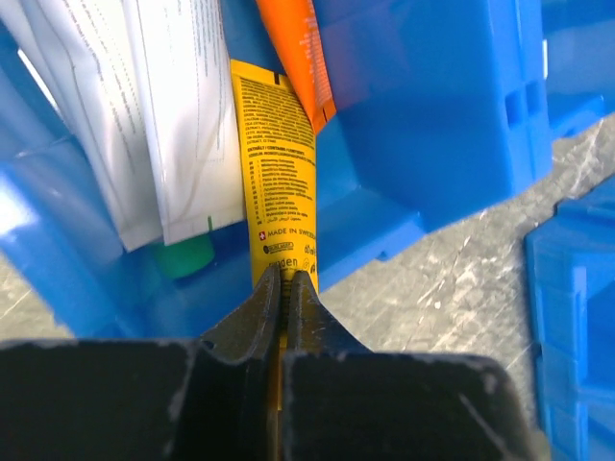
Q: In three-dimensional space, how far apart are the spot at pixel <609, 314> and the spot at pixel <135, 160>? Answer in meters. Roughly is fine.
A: Somewhere around 0.46 m.
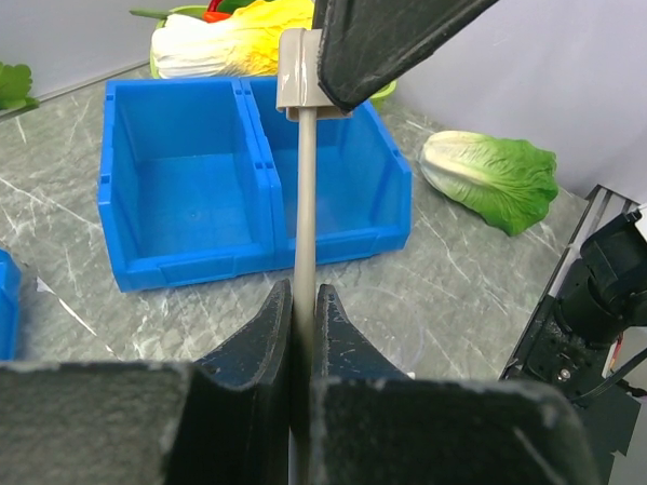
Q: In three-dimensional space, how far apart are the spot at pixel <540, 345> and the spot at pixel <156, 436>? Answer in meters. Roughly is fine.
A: Somewhere around 0.49 m.
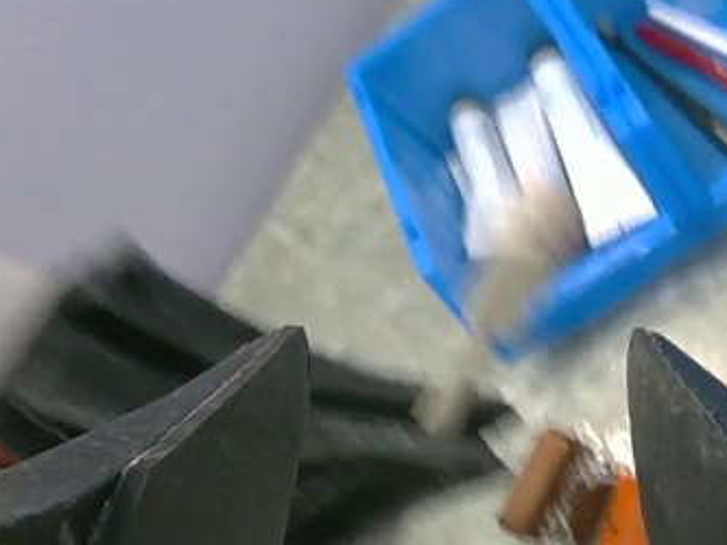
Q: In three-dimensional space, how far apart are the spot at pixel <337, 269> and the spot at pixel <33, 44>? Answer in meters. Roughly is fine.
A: Somewhere around 0.28 m.
